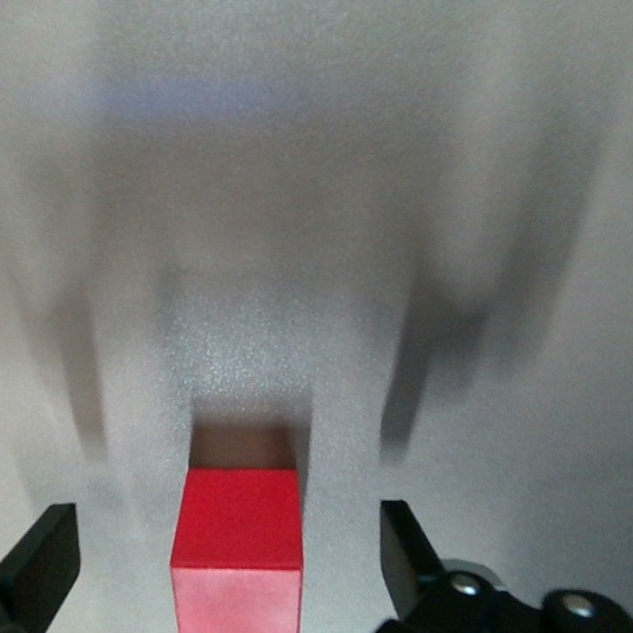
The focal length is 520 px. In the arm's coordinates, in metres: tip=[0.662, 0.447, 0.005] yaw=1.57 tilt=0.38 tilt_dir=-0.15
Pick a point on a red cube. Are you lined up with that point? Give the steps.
Red cube: pixel (238, 540)
Going straight down, the gripper lands at: (229, 510)
Gap right in the picture ≈ 0.005 m
Gap up in the picture ≈ 0.010 m (measured in the arm's xy plane; from this camera angle, the point appears below the landing spot)
Picture right, in the arm's axes = (cos(yaw), sin(yaw)) = (cos(1.57), sin(1.57)) = (0.001, 1.000)
Picture up, in the arm's axes = (-sin(yaw), cos(yaw)) = (-1.000, 0.001)
Move = gap right × picture right + gap up × picture up = 0.005 × (0.001, 1.000) + 0.010 × (-1.000, 0.001) = (-0.010, 0.005) m
Goal = tip + move = (0.662, 0.447) + (-0.010, 0.005) = (0.652, 0.452) m
Length of the move = √((-0.010)² + 0.005²) = 0.011 m
Lined up (within 0.02 m)? 0.011 < 0.02, so yes
